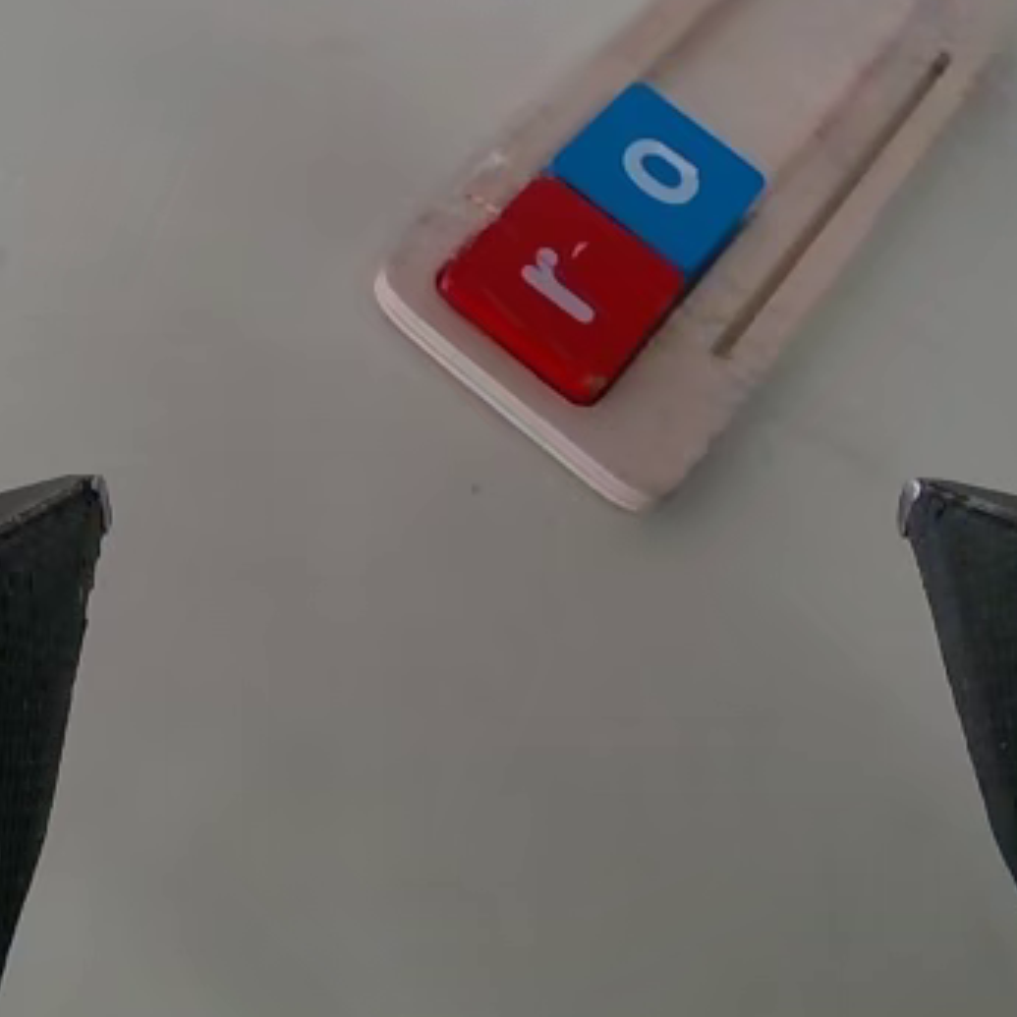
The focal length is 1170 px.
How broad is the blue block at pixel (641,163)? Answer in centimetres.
3.1
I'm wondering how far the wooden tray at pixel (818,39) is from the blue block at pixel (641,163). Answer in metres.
0.058
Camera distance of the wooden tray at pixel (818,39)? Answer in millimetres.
227
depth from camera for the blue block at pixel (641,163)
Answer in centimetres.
20.0
